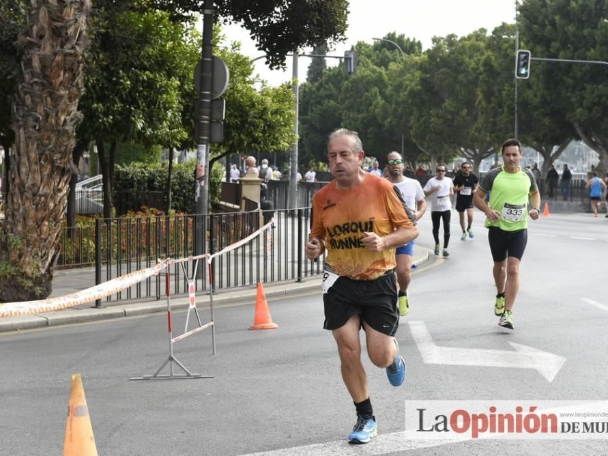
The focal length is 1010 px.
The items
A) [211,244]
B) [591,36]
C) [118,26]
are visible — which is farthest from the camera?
[591,36]

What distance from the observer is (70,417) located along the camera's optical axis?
15.6ft

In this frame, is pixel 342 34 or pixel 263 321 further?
pixel 342 34

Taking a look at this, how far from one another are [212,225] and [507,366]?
6167 mm

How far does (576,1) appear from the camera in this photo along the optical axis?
4683 cm

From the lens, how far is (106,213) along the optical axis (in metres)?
17.9

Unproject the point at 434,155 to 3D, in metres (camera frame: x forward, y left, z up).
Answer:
(76.93, -9.99, 5.57)

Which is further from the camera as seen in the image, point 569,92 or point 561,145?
point 561,145

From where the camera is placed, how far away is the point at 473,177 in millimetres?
21857

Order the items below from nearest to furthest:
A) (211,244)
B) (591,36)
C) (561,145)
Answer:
(211,244) → (591,36) → (561,145)

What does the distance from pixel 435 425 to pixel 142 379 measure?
256cm

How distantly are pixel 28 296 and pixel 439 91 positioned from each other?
62109 mm

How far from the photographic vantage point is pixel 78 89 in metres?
11.7

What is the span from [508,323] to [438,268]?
22.7 ft

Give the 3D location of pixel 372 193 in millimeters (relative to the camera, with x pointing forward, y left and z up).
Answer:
(5671, -385, 195)

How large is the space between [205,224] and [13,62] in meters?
4.10

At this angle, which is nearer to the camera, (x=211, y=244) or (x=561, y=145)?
(x=211, y=244)

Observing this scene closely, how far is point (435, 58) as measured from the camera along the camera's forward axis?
70.5 meters

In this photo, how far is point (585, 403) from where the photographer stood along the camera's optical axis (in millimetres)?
6436

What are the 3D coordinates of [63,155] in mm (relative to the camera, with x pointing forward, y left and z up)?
(11673, 2779, 833)

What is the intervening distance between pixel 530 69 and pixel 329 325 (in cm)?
4643

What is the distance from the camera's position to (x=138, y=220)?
12608mm

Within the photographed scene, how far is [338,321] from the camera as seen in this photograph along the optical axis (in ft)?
18.5
